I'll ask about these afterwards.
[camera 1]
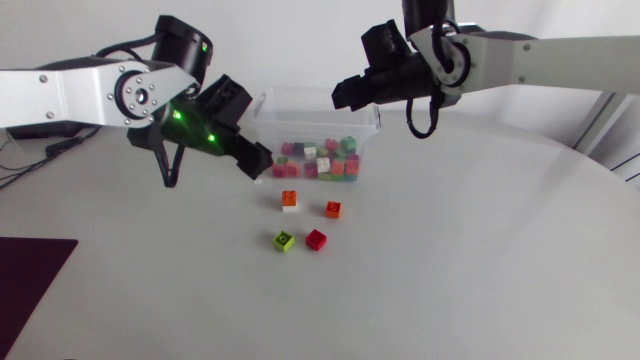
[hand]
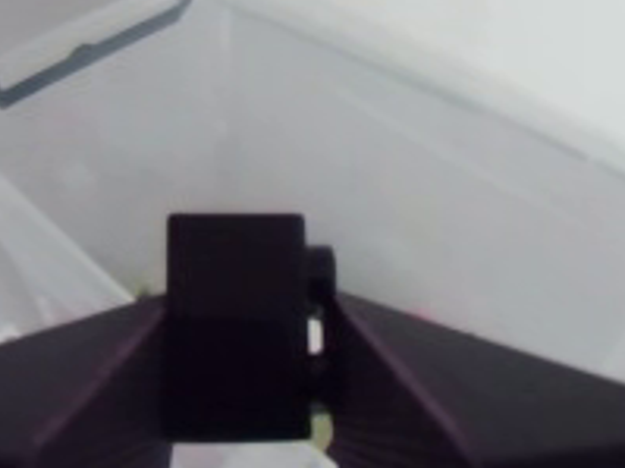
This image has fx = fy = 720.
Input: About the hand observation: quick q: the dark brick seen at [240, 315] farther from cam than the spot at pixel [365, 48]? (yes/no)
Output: no
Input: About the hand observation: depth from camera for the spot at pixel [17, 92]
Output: 28.7 cm
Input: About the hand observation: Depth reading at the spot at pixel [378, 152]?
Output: 34.1 cm
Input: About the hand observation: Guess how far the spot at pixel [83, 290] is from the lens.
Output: 21.1 cm
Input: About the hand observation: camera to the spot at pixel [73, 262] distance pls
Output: 21.1 cm
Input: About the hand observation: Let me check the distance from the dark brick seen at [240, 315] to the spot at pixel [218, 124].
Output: 31.1 cm
